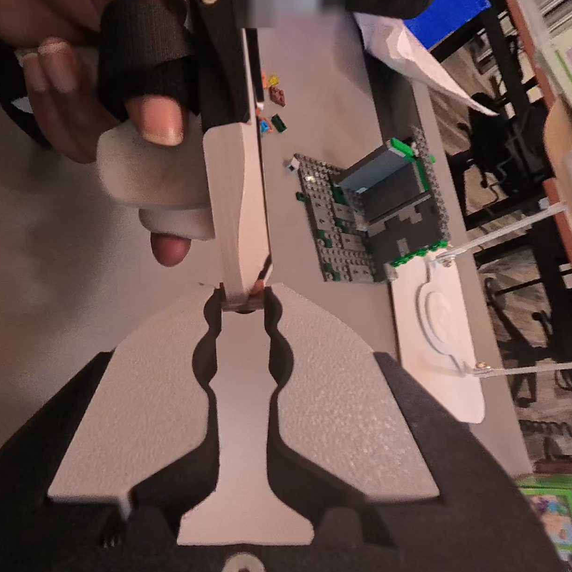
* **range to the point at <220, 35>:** 11.3 centimeters
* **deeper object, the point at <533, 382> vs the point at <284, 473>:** The point at <533, 382>
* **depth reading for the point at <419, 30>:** 66.4 centimeters
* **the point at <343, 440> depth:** 7.2 centimeters
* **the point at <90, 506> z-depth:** 5.6 centimeters
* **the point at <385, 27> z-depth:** 51.0 centimeters
